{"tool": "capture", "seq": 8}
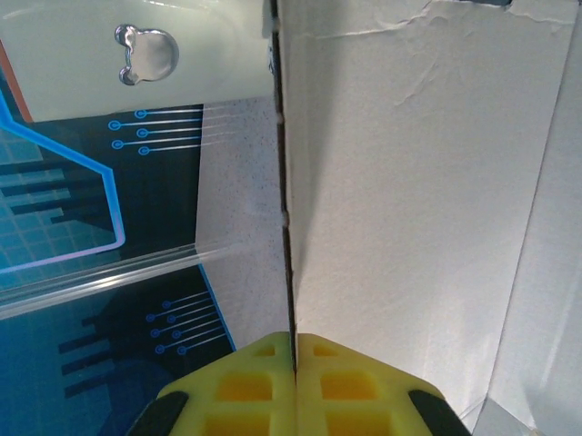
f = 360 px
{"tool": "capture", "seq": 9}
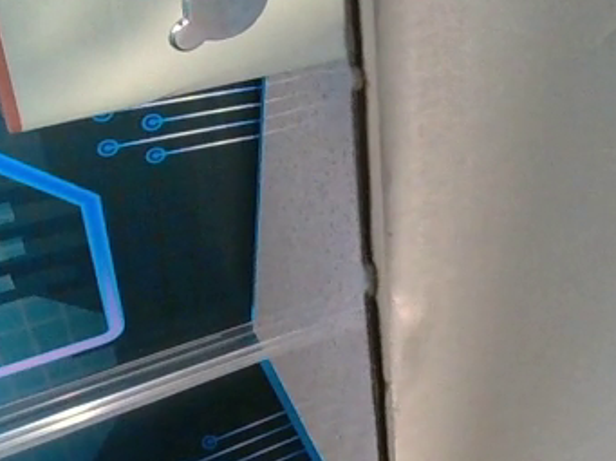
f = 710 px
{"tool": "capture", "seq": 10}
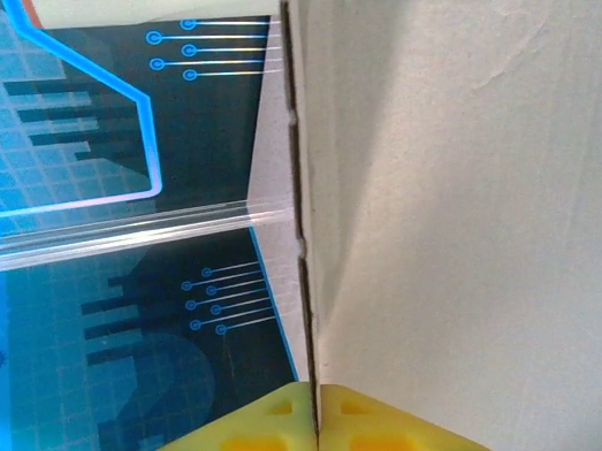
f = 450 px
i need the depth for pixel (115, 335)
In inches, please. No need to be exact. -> 29 inches
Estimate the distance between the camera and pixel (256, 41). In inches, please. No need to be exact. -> 22 inches
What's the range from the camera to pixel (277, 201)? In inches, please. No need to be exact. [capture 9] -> 26 inches
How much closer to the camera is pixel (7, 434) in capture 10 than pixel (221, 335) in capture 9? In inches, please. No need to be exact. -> 10 inches
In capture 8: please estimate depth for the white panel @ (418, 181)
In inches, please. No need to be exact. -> 4 inches
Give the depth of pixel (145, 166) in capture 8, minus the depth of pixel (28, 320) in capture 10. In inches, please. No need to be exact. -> -4 inches
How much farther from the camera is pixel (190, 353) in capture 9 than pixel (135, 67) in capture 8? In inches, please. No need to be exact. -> 24 inches
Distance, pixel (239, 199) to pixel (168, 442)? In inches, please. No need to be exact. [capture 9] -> 12 inches
